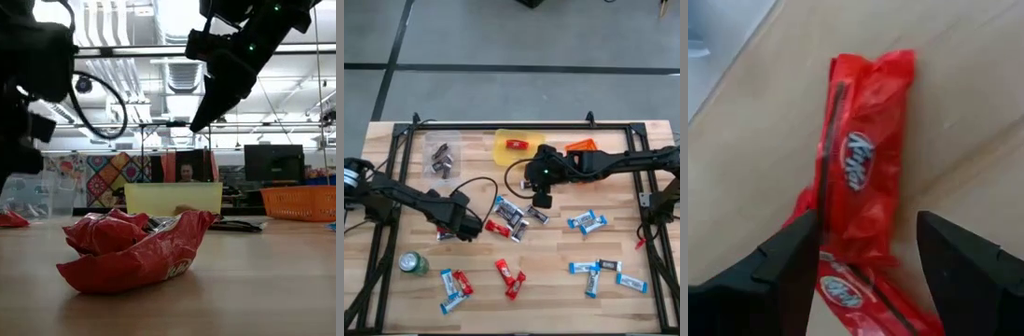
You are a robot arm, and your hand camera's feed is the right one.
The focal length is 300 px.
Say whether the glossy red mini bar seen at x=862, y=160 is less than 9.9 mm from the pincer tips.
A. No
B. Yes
A.
